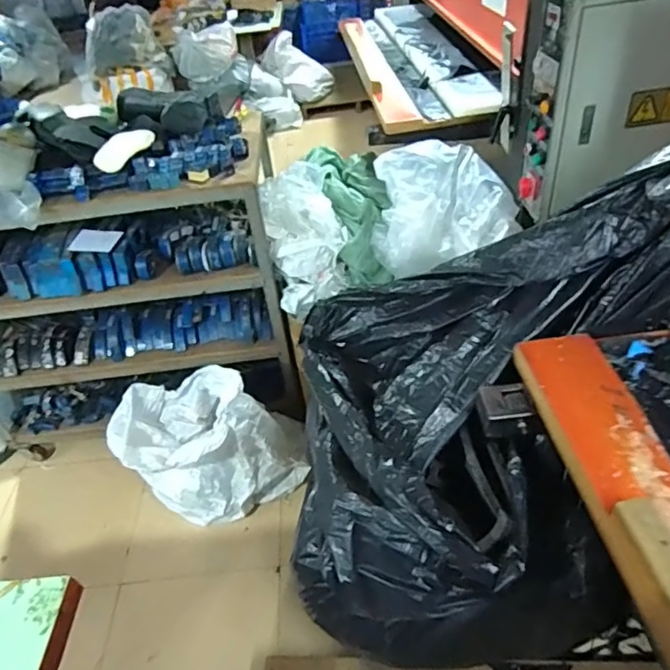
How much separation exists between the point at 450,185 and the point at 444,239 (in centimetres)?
16.5

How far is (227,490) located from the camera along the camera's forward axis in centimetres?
176.0

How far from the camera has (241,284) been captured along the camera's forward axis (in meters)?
1.666

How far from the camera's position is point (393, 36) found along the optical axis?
2.449 metres

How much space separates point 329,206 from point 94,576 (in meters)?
1.341

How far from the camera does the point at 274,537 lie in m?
1.715

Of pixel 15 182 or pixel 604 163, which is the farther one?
pixel 15 182

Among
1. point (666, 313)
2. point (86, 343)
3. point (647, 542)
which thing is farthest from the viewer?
point (86, 343)

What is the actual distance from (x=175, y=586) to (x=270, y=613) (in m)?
0.331

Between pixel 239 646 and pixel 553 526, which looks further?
pixel 239 646

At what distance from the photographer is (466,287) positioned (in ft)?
3.285

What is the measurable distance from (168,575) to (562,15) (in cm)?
178.4

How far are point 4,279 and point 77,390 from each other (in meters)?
0.565

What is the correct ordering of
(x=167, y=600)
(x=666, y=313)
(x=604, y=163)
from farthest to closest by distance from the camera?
(x=167, y=600) > (x=604, y=163) > (x=666, y=313)

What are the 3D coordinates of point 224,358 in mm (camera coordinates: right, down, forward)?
(-375, 81, 1843)

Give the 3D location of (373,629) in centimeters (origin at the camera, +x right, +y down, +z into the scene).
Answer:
(8.4, 63.9, 118.2)

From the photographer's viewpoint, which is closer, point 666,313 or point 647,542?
point 647,542

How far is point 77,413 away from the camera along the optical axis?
6.563 feet

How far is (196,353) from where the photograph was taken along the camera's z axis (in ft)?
6.097

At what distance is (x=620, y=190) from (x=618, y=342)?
0.226 metres

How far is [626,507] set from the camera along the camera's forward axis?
0.579m

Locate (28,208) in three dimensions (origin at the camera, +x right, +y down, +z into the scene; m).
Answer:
(-0.782, -0.322, 1.389)

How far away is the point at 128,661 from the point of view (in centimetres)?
147.6
